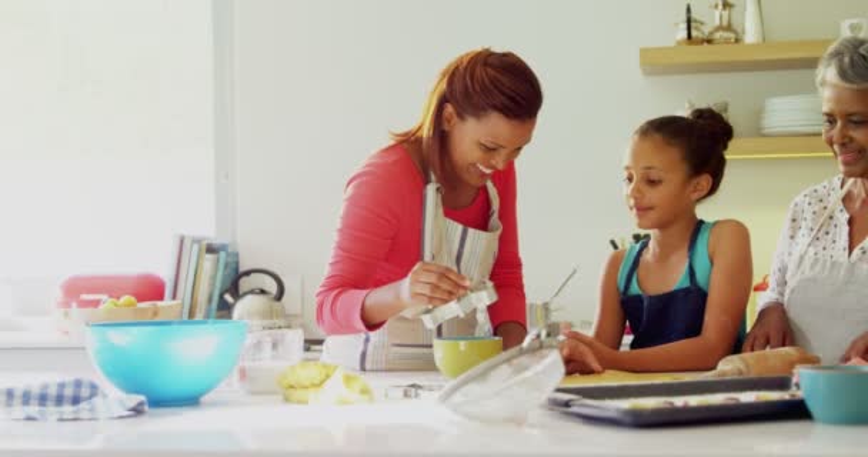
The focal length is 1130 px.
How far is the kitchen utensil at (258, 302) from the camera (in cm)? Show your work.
Opposite edges: (222, 295), (284, 295)
True size ≈ 19.3 cm
Size in the image = 284 - 222 = 62 px
Distance from the camera = focal length · true size / size in the image = 1130 · 19.3 / 62 = 351.8 cm
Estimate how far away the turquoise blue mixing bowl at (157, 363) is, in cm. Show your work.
Opposite edges: (86, 346), (245, 341)
True size ≈ 20.5 cm
Size in the image = √((245 - 86)² + (346 - 341)²) = 159 px
Distance from the camera = focal length · true size / size in the image = 1130 · 20.5 / 159 = 145.7 cm
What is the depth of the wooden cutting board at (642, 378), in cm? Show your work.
Opposite edges: (563, 380), (706, 373)
True size ≈ 21.8 cm
Size in the image = √((706 - 563)² + (380 - 373)²) = 143 px
Distance from the camera = focal length · true size / size in the image = 1130 · 21.8 / 143 = 172.3 cm
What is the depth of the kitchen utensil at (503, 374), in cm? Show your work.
Opposite edges: (446, 408), (560, 341)
True size ≈ 14.4 cm
Size in the image = √((560 - 446)² + (408 - 341)²) = 132 px
Distance from the camera = focal length · true size / size in the image = 1130 · 14.4 / 132 = 123.3 cm
